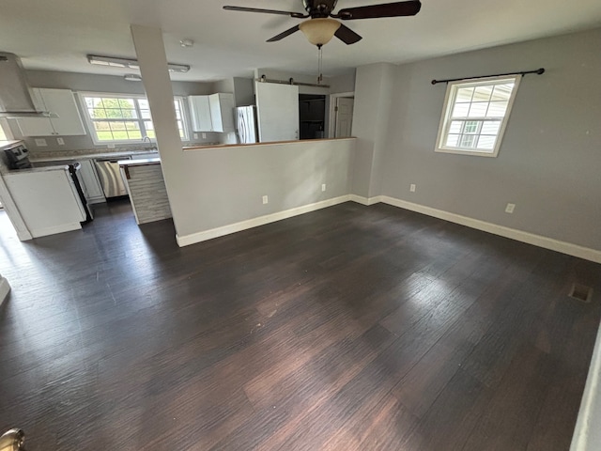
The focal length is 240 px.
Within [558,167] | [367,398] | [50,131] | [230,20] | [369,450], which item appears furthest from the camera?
[50,131]

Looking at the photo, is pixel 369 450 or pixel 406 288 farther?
pixel 406 288

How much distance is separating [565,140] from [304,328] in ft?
11.7

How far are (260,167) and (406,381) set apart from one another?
3026mm

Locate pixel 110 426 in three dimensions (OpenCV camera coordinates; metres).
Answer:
(-1.02, 1.08, 1.31)

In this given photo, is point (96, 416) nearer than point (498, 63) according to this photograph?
Yes

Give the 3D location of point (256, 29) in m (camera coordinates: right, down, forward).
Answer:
(-0.44, -2.00, 2.49)

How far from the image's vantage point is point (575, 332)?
187 cm

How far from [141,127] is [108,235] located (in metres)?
3.20

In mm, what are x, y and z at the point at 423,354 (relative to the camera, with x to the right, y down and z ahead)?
(860, 899, 1700)

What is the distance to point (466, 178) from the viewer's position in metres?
3.66

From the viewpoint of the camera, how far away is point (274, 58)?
371 cm

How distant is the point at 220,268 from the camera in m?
2.73

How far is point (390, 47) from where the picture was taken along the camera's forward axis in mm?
3070

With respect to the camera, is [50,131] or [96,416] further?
[50,131]

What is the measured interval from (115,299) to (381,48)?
411cm

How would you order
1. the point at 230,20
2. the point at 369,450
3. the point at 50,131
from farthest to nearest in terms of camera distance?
the point at 50,131, the point at 230,20, the point at 369,450

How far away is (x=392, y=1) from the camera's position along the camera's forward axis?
6.50ft

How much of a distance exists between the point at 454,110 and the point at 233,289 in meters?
3.97

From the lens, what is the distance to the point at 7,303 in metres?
2.22

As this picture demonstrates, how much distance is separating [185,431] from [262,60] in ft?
14.6

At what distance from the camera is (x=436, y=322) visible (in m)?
1.97

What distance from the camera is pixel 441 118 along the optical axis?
12.2ft
